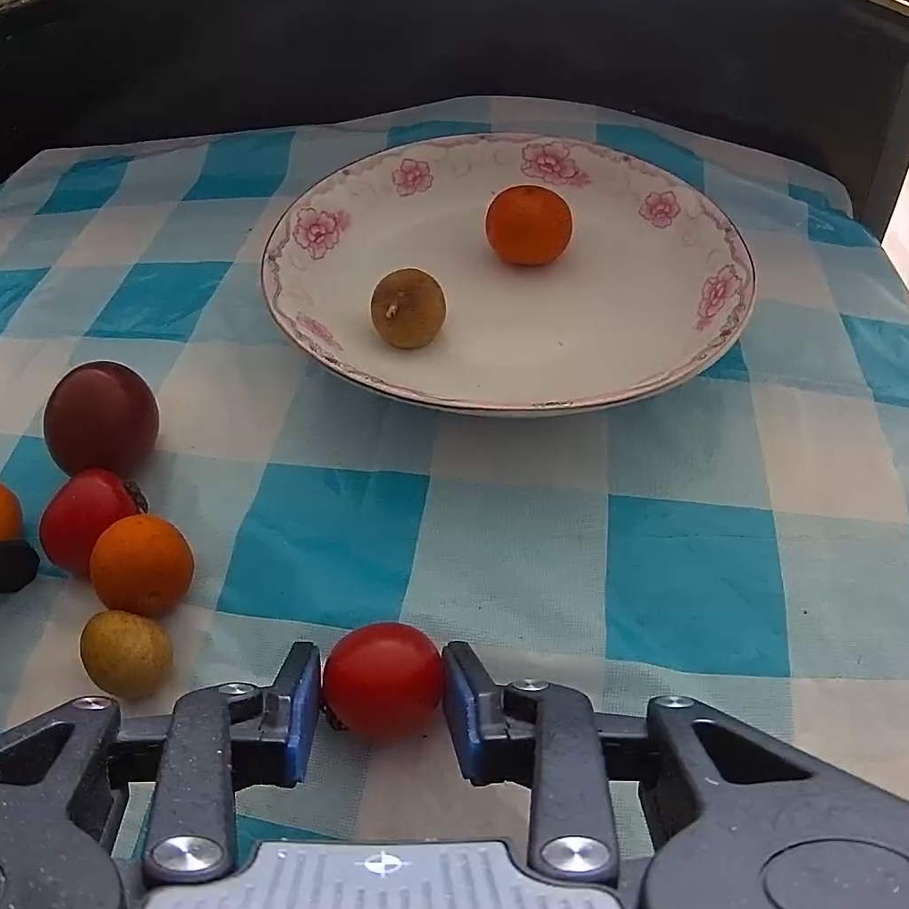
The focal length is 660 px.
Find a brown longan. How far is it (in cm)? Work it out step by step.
Position in the image: (408, 307)
Edges: (370, 309), (446, 309)
Size in the image = 446 - 370 = 76 px
True size ≈ 2.7 cm
Distance from the camera = focal length · true size / size in the image = 660 · 2.7 / 76 = 23.4 cm
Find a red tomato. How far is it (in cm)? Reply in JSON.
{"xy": [381, 677], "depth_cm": 13.3}
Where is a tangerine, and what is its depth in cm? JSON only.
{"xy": [528, 225], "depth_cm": 24.2}
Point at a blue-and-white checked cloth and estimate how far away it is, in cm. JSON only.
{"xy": [695, 547], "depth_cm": 18.6}
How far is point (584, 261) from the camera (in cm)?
25.5
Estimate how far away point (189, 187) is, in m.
0.344
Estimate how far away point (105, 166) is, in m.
0.370
